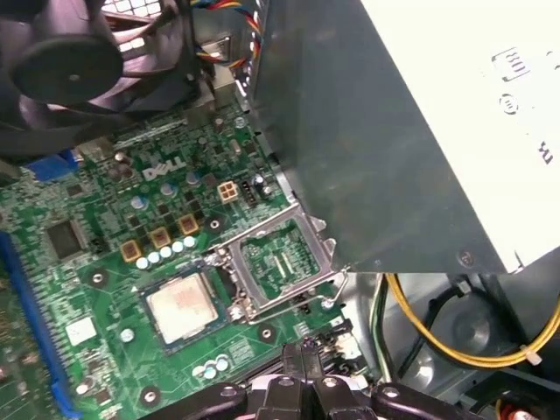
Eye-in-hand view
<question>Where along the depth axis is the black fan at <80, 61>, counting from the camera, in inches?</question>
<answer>4.7 in</answer>
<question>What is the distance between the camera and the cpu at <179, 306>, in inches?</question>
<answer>8.0 in</answer>
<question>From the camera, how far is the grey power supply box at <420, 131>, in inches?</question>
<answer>3.8 in</answer>
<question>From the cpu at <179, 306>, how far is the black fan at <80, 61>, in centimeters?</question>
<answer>13.8 cm</answer>
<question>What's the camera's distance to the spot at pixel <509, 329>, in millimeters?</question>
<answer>249 mm</answer>
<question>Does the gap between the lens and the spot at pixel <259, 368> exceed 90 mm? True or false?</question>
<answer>true</answer>
